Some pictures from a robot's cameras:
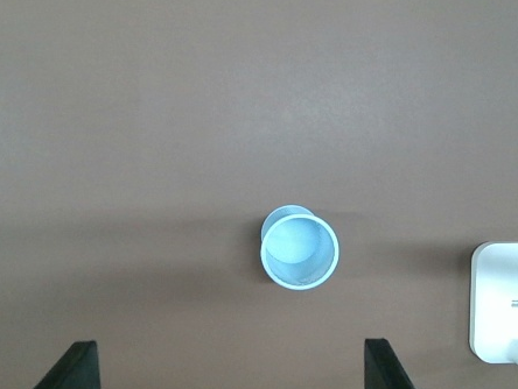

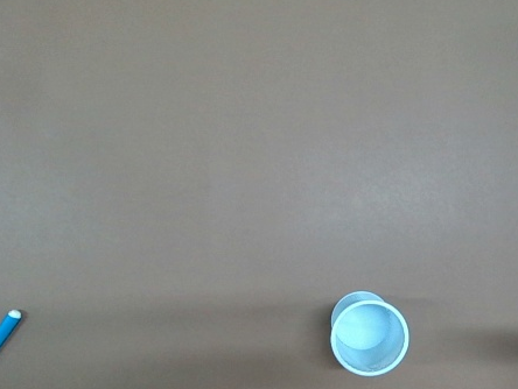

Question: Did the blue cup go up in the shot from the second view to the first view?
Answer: Yes.

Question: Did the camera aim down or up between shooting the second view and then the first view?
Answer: Down.

